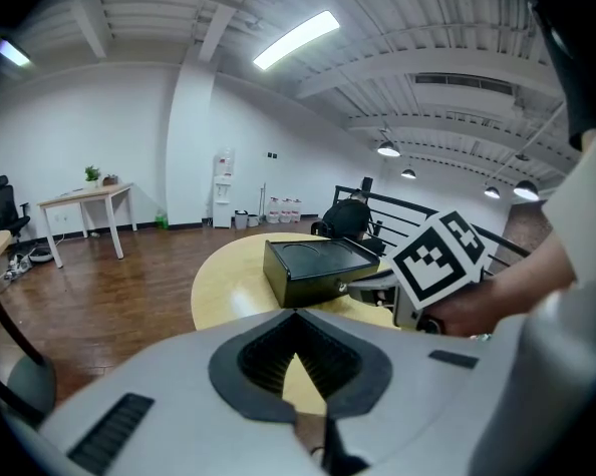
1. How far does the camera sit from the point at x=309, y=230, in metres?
I'd say 2.942 metres.
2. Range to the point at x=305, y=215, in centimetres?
The camera is 374.6 centimetres from the point at x=305, y=215.
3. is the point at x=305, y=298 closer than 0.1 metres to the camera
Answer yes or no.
no
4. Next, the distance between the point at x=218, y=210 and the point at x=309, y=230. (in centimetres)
The distance is about 168.4 centimetres.
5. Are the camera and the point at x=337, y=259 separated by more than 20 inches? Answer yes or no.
no
